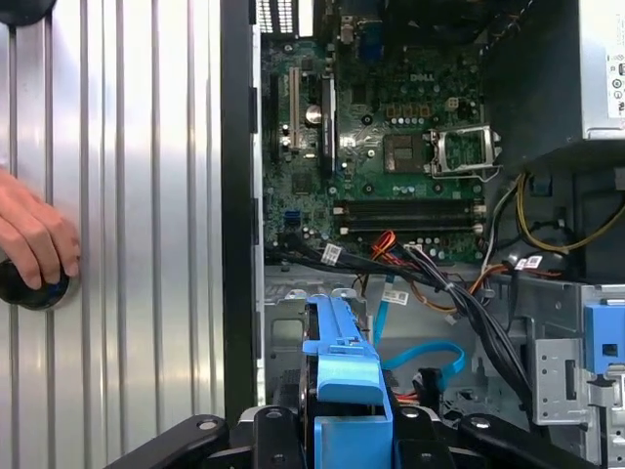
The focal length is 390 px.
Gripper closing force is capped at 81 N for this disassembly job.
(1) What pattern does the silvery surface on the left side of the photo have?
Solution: It has long parallel grooves running up and down the image.
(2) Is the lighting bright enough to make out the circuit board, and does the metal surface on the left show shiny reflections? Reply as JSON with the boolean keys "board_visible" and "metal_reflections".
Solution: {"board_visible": true, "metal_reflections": true}
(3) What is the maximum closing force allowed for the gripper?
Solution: The maximum closing force allowed is 81 N.
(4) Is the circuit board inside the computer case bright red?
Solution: No, the circuit board is green, not bright red.
(5) How far into the scene is the surface at column 119, row 357, counting from the camera, in cm? Leave out the unit.
Solution: 42.8
(6) what is distance of the dark knob seen at column 41, row 298 to the camera
Answer in cm. Leave out the unit.
Solution: 39.2
(7) Is the gap between the camera and the surface at column 393, row 29 smaller than 20cm? Reply YES or NO.
Solution: NO
